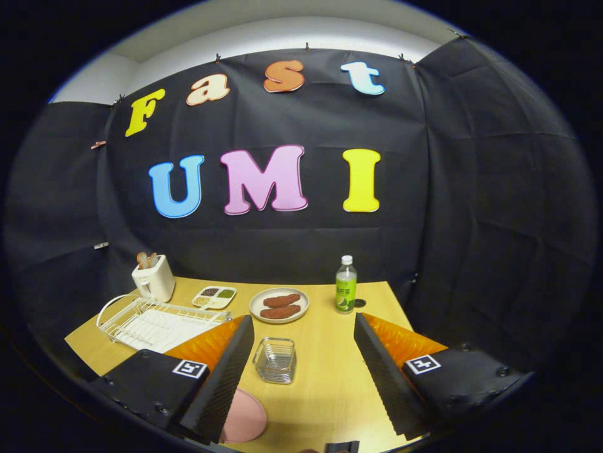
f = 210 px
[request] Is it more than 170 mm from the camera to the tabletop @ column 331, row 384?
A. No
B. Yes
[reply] B. Yes
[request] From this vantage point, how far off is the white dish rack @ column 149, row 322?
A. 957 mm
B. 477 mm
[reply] B. 477 mm
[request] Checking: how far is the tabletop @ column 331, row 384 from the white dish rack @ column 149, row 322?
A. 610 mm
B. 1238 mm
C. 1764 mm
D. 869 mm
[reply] A. 610 mm
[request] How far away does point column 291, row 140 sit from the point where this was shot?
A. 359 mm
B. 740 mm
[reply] B. 740 mm
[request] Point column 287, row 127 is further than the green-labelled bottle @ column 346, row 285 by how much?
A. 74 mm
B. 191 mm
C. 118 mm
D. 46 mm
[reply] B. 191 mm
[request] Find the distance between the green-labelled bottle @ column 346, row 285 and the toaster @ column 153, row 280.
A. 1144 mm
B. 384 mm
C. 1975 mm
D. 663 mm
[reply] D. 663 mm
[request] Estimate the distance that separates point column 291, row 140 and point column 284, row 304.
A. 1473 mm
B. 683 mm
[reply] B. 683 mm
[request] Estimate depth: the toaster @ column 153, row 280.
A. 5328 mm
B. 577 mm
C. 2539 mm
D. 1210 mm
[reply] B. 577 mm
